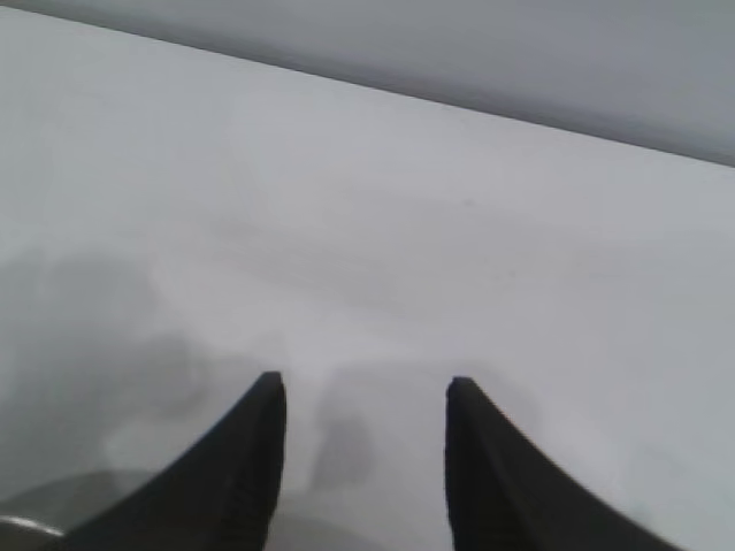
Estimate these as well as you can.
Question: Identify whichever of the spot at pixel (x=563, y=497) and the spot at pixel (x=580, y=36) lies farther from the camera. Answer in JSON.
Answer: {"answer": "spot at pixel (x=580, y=36)"}

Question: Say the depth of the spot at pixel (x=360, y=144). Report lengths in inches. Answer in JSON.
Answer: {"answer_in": 10.8}

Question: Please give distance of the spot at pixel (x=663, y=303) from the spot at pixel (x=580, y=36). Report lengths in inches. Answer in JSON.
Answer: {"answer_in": 5.4}

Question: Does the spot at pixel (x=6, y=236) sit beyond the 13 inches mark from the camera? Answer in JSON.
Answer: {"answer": false}

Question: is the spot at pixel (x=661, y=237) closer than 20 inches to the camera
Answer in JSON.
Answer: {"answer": true}

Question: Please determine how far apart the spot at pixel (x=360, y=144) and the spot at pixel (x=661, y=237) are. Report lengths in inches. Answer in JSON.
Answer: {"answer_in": 5.4}

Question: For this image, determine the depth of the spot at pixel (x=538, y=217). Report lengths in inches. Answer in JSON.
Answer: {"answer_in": 10.0}

